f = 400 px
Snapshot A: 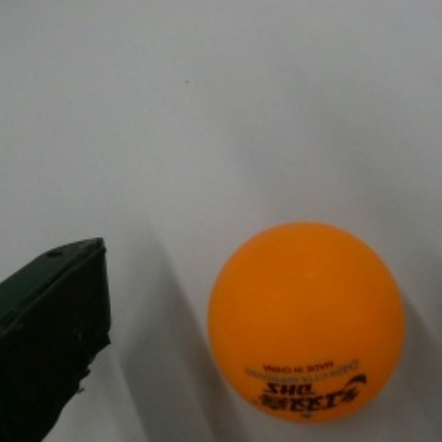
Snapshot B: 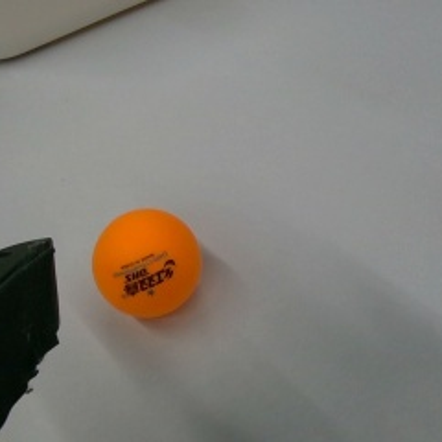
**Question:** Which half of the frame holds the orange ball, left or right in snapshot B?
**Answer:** Left

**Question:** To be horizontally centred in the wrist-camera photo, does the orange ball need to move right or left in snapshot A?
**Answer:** Left

